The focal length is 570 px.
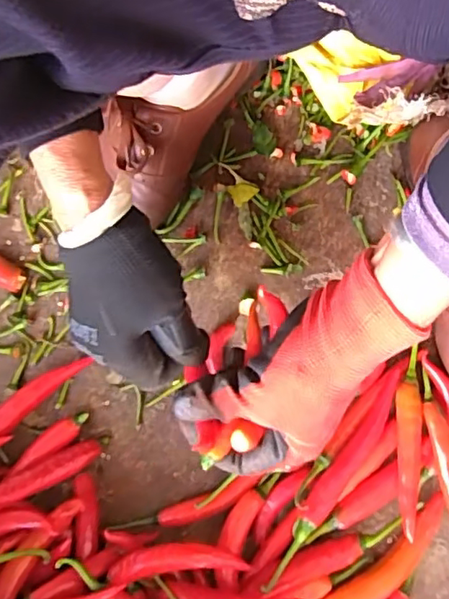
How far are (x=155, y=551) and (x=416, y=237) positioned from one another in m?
0.288

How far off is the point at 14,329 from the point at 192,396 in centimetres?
20.0

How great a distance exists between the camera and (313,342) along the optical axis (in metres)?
0.316

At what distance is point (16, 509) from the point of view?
0.438m

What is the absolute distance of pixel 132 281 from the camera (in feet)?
1.112

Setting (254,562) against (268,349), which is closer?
(268,349)

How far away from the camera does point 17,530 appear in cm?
44.0

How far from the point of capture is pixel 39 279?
485mm

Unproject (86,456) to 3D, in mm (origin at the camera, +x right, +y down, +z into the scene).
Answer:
(-100, 111, 457)

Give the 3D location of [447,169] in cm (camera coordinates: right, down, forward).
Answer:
(11.0, -6.5, 26.2)

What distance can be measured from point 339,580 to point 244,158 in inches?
13.21

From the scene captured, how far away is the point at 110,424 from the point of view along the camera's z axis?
1.556ft

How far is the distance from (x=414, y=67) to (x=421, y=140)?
0.059 m

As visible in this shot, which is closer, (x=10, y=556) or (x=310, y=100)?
(x=10, y=556)

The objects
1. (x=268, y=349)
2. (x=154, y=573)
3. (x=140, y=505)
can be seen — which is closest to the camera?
(x=268, y=349)

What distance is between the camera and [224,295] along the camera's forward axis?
479 mm

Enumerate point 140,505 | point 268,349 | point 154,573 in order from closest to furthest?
point 268,349 < point 154,573 < point 140,505

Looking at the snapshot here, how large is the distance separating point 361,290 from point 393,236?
0.034m

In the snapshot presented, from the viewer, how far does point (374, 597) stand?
17.12 inches

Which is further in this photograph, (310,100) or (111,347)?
(310,100)

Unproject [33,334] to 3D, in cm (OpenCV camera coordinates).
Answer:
(-15.1, 2.2, 48.2)

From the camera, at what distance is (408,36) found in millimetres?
286

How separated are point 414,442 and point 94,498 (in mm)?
242
